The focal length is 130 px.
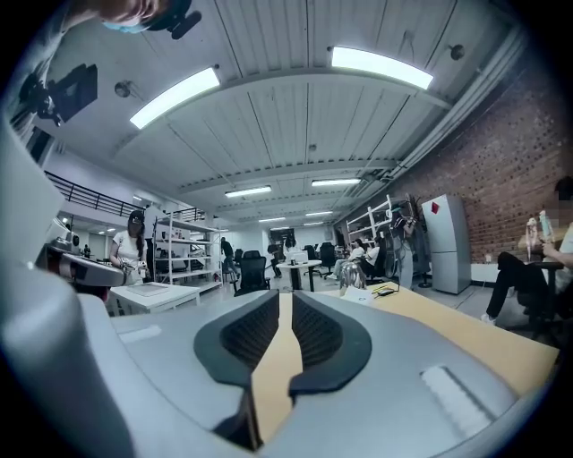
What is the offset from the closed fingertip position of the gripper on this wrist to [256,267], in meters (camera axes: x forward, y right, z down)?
(2.197, -0.557, 0.665)

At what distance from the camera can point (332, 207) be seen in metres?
4.814

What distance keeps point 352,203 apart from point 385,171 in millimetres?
2002

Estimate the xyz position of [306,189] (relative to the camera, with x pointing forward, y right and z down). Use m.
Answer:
(3.989, 0.551, -1.129)

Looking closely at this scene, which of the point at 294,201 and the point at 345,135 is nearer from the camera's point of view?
the point at 345,135

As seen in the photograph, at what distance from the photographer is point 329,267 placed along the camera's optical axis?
13.116 ft

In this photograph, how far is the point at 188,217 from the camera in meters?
6.586

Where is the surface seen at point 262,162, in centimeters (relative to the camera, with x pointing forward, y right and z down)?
(254.7, -51.5, -129.0)

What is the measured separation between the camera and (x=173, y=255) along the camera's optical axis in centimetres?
229.3

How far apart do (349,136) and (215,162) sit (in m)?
2.521

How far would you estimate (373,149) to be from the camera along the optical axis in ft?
7.434

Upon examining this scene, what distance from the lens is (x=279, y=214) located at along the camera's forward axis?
16.453ft

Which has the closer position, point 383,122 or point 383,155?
point 383,122

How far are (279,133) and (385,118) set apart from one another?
1701 mm

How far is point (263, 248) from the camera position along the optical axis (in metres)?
4.967

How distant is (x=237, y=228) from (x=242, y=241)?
560 mm

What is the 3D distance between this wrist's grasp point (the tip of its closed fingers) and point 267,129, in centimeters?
226.7

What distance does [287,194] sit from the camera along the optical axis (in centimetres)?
426.2

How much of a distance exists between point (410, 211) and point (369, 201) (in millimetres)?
1863

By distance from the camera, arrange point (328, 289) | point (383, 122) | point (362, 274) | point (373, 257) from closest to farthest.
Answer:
point (362, 274) < point (383, 122) < point (373, 257) < point (328, 289)

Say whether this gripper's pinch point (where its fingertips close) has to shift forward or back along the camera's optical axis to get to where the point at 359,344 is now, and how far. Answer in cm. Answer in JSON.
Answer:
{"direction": "back", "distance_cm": 5.7}

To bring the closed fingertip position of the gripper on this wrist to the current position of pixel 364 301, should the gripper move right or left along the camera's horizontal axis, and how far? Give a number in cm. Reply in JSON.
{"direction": "right", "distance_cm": 31.6}

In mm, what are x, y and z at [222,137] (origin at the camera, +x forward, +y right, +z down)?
(1771, -1030, -1396)

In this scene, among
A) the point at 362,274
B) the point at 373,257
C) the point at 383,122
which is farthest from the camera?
the point at 373,257

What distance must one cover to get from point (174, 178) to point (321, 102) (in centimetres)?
332.9

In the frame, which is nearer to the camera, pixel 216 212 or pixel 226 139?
pixel 226 139

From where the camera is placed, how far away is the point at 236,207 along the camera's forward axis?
4.508 m
